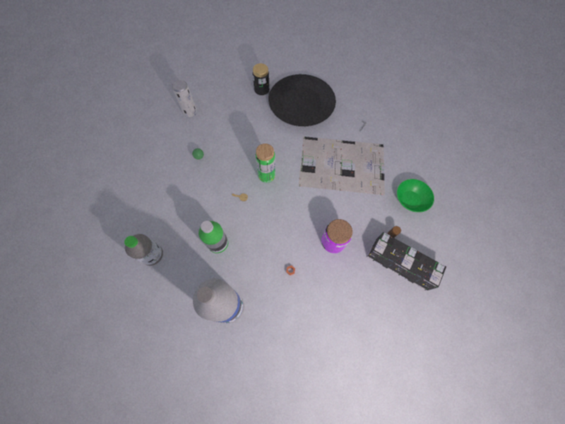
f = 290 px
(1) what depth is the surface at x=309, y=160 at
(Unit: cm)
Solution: 104.6 centimetres
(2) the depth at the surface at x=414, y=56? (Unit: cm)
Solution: 125.3 centimetres
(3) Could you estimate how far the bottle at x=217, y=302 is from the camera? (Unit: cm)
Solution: 59.3 centimetres
